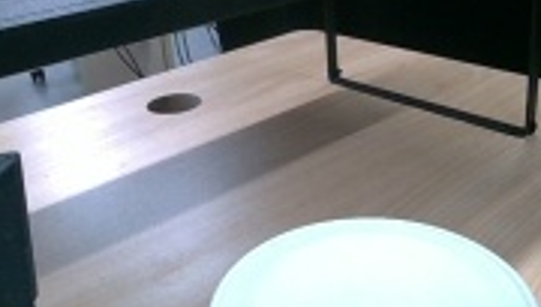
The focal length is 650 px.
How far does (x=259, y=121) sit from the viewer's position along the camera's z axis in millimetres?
639

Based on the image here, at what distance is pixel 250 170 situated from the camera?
545mm

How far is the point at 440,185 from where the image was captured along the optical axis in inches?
19.62

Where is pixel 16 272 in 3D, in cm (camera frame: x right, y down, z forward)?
(-3.5, 1.6, 9.0)

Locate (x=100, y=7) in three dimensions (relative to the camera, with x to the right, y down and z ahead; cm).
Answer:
(-7.8, -6.7, 29.8)

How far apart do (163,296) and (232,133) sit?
0.806ft

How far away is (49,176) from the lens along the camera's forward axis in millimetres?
554

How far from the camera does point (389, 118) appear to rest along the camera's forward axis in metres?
0.624

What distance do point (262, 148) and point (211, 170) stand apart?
56mm

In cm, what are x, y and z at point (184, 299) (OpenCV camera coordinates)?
(-5.0, 8.6, 38.9)

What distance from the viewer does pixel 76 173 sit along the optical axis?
55.4 cm

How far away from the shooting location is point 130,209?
19.45 inches

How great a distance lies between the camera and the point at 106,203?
50.2 cm

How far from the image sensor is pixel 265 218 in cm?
47.0
